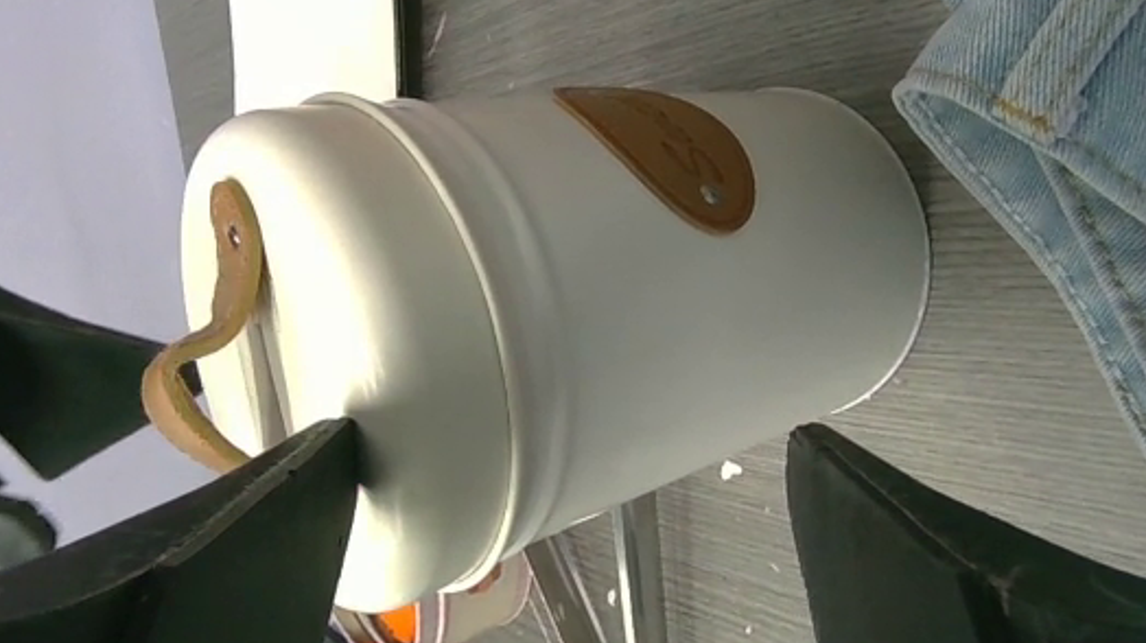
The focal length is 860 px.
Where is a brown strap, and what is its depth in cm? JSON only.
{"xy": [169, 403], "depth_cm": 16.1}
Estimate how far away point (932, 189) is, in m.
0.235
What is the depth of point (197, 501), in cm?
10.3
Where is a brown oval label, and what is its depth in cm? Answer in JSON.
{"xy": [690, 160], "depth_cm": 19.2}
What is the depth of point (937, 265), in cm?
23.9
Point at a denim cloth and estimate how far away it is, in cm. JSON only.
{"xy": [1103, 86], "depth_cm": 15.0}
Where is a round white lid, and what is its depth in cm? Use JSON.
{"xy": [368, 331], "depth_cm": 14.2}
